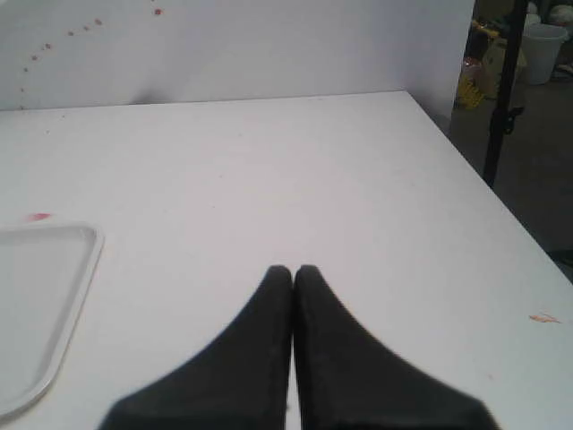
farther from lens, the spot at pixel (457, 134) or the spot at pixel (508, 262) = The spot at pixel (457, 134).
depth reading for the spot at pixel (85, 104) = 70.8 cm.
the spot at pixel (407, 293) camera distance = 37.1 cm.
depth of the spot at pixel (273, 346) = 7.6 cm.
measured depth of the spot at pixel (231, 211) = 47.1 cm.
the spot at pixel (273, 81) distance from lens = 71.2 cm.
